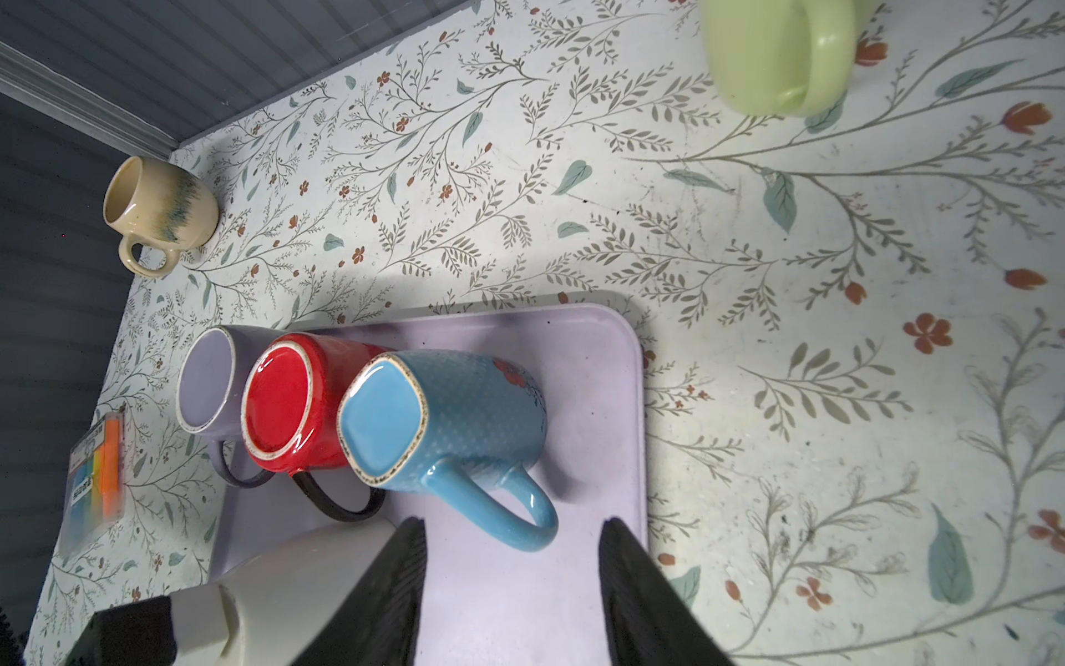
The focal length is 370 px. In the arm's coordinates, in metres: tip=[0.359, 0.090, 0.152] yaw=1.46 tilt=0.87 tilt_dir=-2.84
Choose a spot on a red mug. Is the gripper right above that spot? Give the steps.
Red mug: at (305, 371)
Going straight down, the gripper lands at: (614, 489)
Error right in the image ≈ -0.164 m
Error up in the image ≈ 0.065 m
Image right, in the arm's axes = (cos(yaw), sin(yaw)) = (cos(1.46), sin(1.46)) = (0.111, 0.994)
Image up, in the arm's axes = (-sin(yaw), cos(yaw)) = (-0.994, 0.111)
Move = error right × image right + error up × image up = -0.164 × (0.111, 0.994) + 0.065 × (-0.994, 0.111) = (-0.083, -0.156) m
Target = tip + move = (0.359, 0.090) + (-0.083, -0.156) = (0.276, -0.066) m
Length of the move = √((-0.083)² + (-0.156)²) = 0.177 m
Lined up (within 0.02 m)? 0.177 ≥ 0.02, so no
